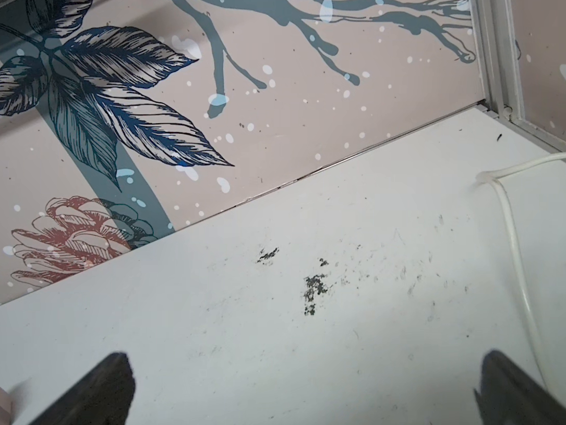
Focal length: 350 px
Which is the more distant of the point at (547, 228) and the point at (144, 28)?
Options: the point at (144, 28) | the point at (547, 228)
the point at (144, 28)

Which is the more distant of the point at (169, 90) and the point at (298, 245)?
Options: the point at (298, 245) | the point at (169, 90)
the point at (169, 90)

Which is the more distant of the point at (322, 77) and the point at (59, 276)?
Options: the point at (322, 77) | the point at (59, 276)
the point at (59, 276)

